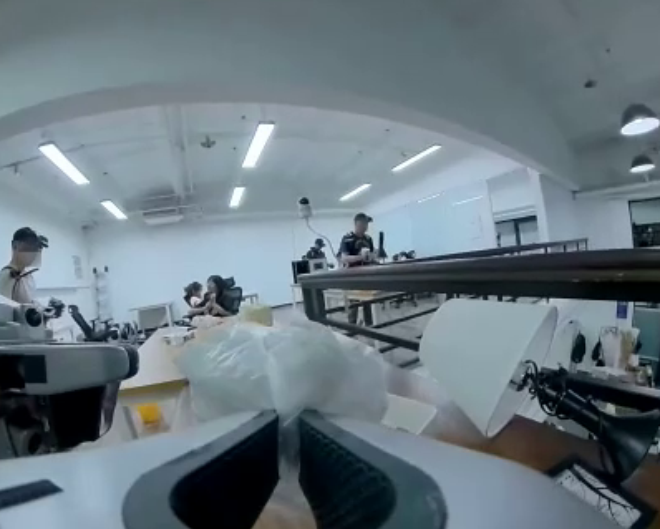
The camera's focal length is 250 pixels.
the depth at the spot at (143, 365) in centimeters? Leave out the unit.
76
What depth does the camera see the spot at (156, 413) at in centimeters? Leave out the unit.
150
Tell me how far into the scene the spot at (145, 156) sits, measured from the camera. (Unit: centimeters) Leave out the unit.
325
